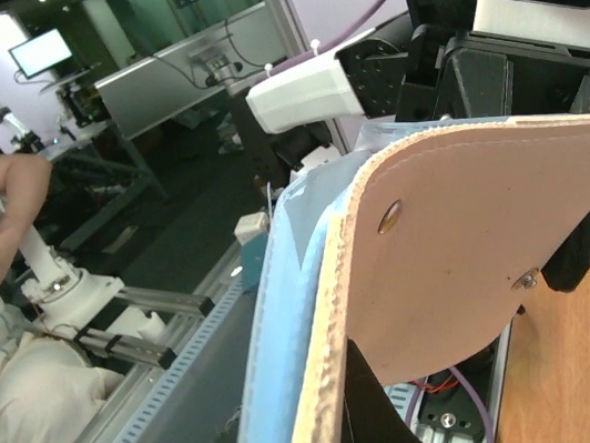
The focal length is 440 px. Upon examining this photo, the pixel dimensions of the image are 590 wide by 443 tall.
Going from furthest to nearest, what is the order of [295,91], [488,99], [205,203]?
[205,203], [295,91], [488,99]

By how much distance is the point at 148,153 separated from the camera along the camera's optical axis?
386.1 centimetres

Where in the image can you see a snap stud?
(390,211)

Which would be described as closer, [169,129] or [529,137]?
[529,137]

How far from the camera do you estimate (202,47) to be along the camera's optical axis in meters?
0.826

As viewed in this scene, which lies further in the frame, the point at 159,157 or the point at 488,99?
the point at 159,157

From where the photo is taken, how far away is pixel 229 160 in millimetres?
3804

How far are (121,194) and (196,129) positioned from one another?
109.6 cm

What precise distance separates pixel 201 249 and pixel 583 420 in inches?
97.75

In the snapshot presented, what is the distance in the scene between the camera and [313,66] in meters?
0.365

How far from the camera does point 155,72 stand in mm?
806

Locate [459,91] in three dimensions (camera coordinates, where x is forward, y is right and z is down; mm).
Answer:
(150, 58, -46)

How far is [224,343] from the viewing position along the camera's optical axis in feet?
2.382

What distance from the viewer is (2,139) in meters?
3.312

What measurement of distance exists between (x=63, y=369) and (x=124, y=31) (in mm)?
3508

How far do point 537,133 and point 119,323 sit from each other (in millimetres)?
923

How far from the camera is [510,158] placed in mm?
105

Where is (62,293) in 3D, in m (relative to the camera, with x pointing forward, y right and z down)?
(0.904, -0.470, 0.145)
